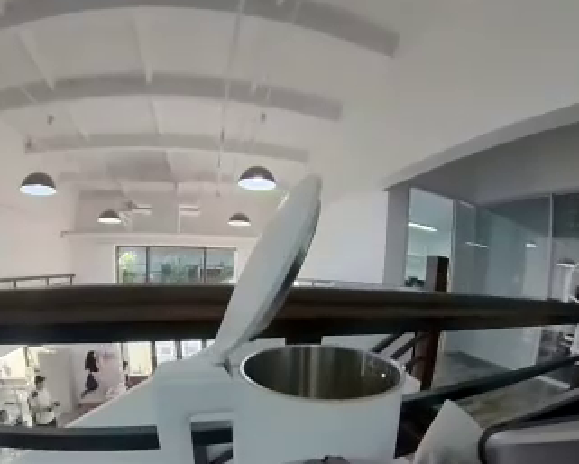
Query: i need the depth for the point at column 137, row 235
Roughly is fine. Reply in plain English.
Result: Its depth is about 19 feet.
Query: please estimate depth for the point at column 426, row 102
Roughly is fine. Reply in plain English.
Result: About 8 feet.
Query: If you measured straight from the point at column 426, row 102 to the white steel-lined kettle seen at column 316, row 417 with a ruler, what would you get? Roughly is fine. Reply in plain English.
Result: 10 feet
